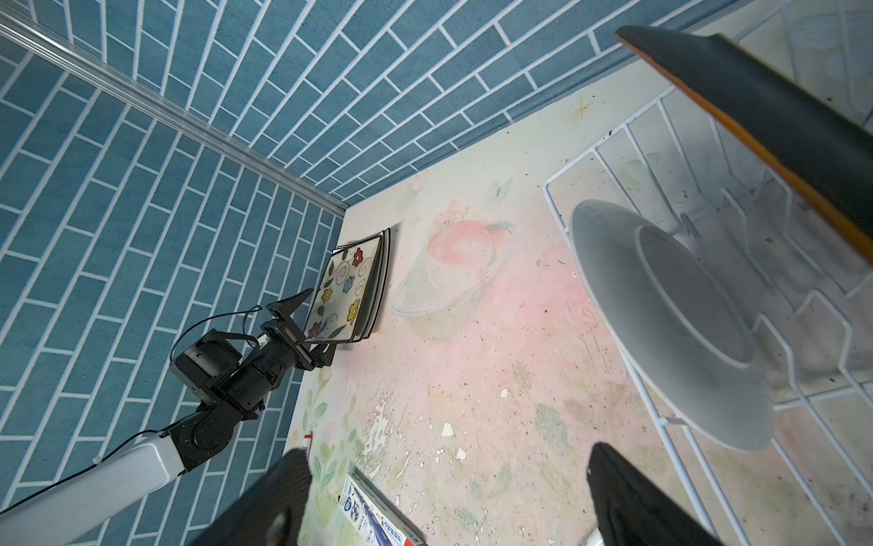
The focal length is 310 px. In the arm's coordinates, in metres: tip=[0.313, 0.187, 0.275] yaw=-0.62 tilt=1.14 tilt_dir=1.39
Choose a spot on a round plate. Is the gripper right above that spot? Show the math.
Round plate: at (677, 326)
Spot straight below the gripper: (646, 462)
Gap right in the picture ≈ 0.062 m
Gap up in the picture ≈ 0.064 m
Picture right, in the arm's axes = (cos(yaw), sin(yaw)) = (cos(-0.62), sin(-0.62)) = (0.814, -0.581)
Picture up, in the arm's axes = (-sin(yaw), cos(yaw)) = (0.581, 0.814)
Move = gap right × picture right + gap up × picture up = 0.062 × (0.814, -0.581) + 0.064 × (0.581, 0.814) = (0.088, 0.016) m
Goal = tip + move = (0.313, 0.187) + (0.088, 0.016) = (0.401, 0.203) m
Distance to move = √(0.088² + 0.016²) = 0.089 m
Lined up (within 0.02 m)? 0.089 ≥ 0.02, so no
